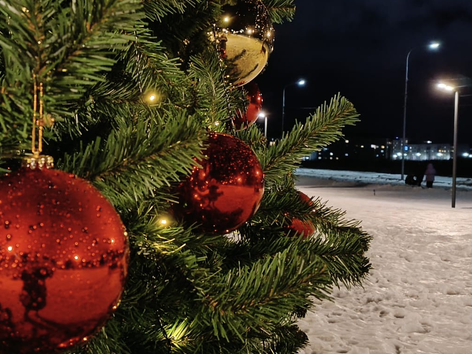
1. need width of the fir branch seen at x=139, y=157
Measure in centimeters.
7.7 cm
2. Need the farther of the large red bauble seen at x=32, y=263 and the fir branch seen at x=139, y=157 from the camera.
The fir branch
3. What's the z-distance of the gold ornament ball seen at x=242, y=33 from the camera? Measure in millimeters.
988 mm
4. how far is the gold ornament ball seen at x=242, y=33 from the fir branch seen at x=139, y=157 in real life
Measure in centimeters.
49.1 cm
